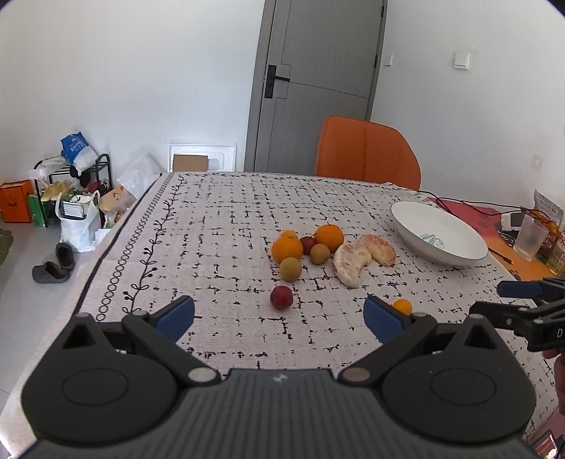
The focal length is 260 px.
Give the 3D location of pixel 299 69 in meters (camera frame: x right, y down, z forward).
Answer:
(0.128, -1.119, 1.517)

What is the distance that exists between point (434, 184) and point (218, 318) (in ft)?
4.43

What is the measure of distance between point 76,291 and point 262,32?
1.78 metres

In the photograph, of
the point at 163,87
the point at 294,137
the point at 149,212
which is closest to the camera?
the point at 149,212

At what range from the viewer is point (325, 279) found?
313 millimetres

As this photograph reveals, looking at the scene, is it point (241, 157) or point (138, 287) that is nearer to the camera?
point (138, 287)

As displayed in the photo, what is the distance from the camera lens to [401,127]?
1434 mm

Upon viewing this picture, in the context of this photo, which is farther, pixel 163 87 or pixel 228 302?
pixel 163 87

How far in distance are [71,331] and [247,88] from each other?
5.867 feet

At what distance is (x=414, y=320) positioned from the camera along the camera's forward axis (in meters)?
0.09

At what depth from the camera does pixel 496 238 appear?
0.54m

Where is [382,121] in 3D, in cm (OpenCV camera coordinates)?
(72.1, -80.2, 163.1)

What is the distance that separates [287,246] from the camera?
317mm

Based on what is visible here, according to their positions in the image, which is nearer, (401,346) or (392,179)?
(401,346)

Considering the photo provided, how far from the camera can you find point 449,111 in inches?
40.05

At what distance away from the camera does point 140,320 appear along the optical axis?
0.08 m

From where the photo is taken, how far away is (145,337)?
0.07 metres

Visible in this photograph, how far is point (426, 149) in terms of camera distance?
1.24 meters

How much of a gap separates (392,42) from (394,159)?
1.17 meters

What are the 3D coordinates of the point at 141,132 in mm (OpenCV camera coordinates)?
(-957, -711, 1538)

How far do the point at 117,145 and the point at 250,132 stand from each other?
97.8cm

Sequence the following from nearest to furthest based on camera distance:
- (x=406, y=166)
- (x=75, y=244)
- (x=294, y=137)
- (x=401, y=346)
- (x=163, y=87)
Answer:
(x=401, y=346), (x=406, y=166), (x=75, y=244), (x=163, y=87), (x=294, y=137)

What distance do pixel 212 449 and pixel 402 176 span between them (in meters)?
1.08
